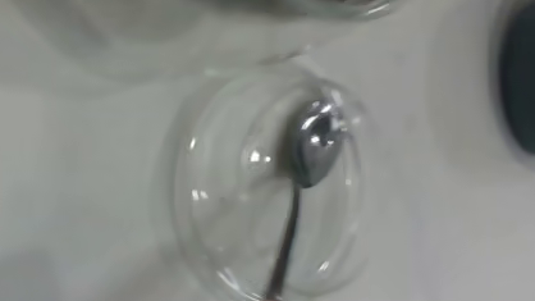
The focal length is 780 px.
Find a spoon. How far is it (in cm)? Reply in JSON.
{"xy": [315, 132], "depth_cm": 30.1}
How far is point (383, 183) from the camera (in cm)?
32.9
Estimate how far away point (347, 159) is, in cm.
31.5
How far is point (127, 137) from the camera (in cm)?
24.9
